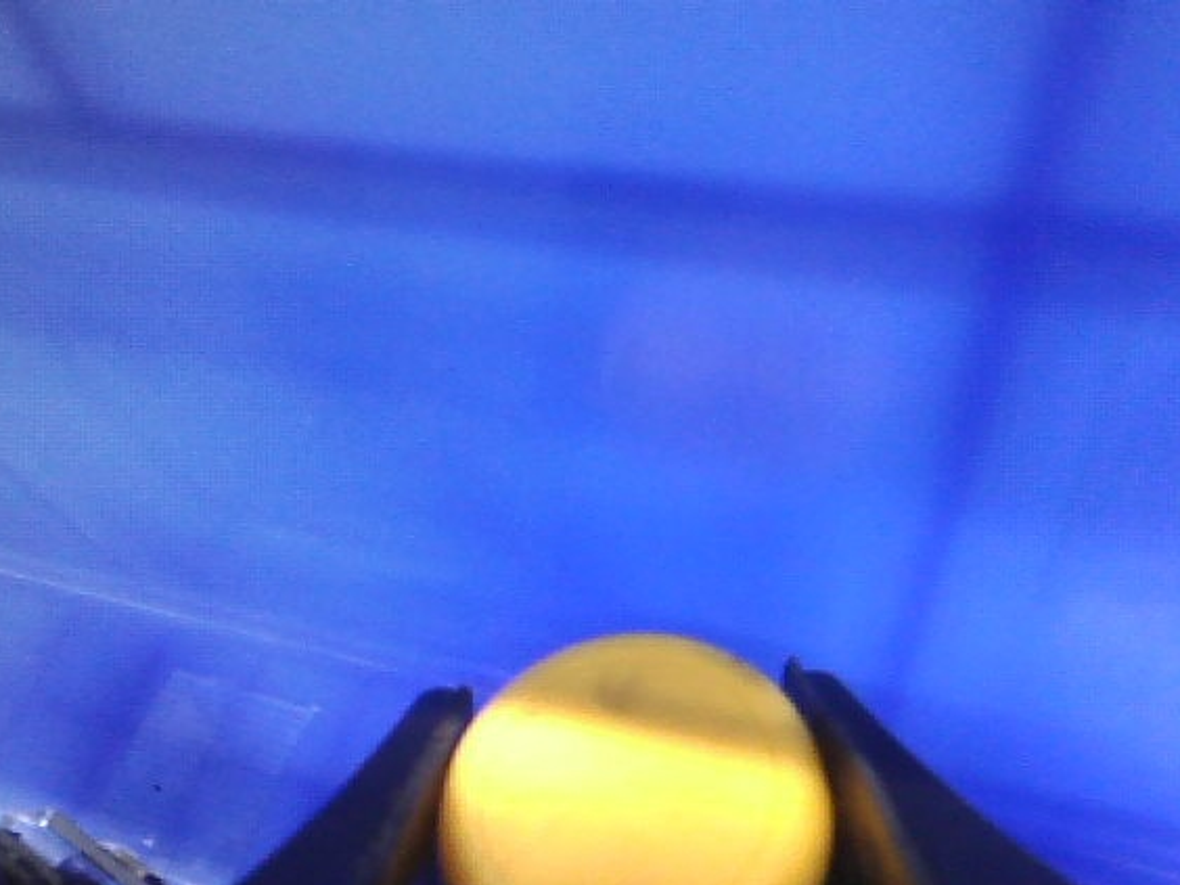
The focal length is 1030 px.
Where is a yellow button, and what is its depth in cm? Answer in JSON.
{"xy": [637, 827], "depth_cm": 8.6}
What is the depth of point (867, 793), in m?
0.087
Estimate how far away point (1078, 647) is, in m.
0.127
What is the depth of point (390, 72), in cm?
9.5
